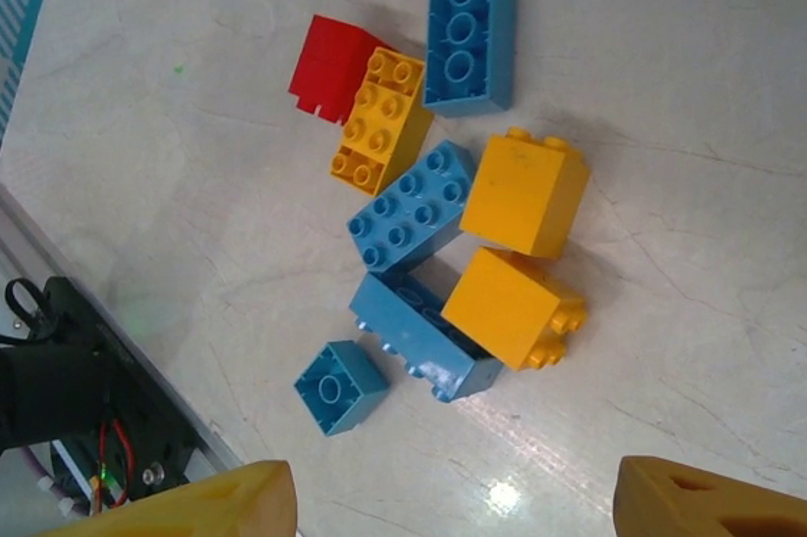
- Suppose the yellow brick located at (x=523, y=204) is dragged straight away from the red lego located at (x=338, y=49). Which way does it move in the camera's view, left or right?
- Right.
- Which side of the yellow brick located at (x=523, y=204), left or right, should a spoon go if it must sit between the yellow brick located at (x=523, y=204) and the red lego located at (x=338, y=49) in the picture?
- Left.
